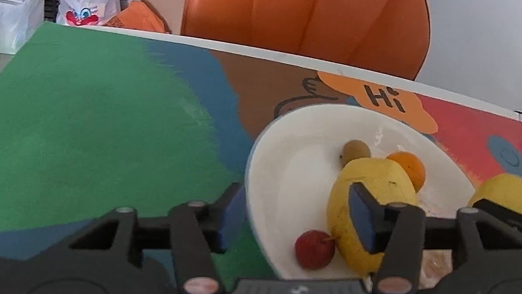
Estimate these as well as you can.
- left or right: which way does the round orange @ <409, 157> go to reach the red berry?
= left
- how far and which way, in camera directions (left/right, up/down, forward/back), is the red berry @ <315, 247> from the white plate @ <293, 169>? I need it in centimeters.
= right 1.4, down 4.0 and back 5.1
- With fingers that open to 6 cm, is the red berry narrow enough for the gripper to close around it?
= Yes
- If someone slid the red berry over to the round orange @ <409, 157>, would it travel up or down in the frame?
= up
